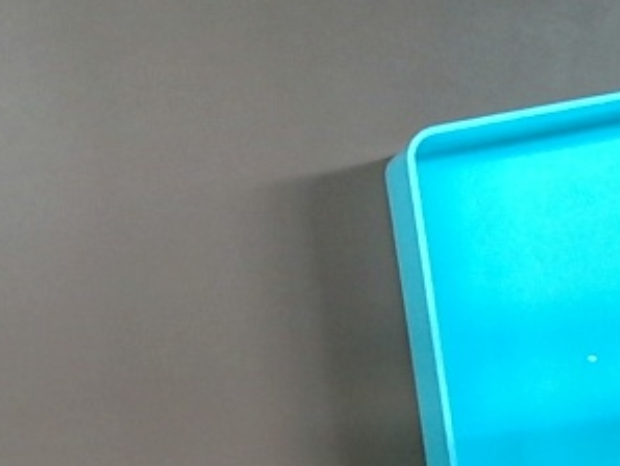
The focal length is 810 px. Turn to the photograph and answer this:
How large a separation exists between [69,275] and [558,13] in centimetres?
34.2

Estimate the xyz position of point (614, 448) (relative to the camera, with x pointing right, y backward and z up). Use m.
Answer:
(0.197, -0.552, -0.142)

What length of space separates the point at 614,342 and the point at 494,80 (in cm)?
18.4

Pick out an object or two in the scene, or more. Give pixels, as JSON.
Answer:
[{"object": "turquoise bin", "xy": [417, 335]}]

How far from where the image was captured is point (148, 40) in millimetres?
503

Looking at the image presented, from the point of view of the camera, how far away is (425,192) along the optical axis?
1.735 feet

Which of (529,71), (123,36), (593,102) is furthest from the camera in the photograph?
(529,71)

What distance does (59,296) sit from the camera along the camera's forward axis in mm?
502

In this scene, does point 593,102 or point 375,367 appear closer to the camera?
point 593,102

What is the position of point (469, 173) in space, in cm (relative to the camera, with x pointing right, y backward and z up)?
(9.6, -53.1, 3.6)

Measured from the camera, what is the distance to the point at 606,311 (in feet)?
1.794

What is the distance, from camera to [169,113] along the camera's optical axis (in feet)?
1.661

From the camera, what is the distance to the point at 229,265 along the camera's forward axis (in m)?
0.515

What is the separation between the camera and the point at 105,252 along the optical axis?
505 millimetres

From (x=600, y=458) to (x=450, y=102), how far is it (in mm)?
252

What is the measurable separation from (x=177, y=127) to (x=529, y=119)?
0.204 m

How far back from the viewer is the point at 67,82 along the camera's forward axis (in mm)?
498

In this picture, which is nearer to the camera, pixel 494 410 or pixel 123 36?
pixel 123 36
